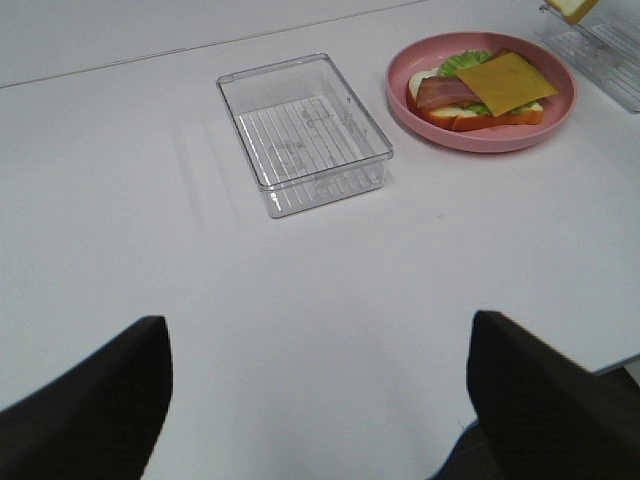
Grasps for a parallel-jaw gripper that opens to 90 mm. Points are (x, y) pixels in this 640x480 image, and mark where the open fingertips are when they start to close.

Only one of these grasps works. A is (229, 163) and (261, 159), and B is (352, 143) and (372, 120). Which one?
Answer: A

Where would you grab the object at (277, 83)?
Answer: [[223, 146], [253, 140]]

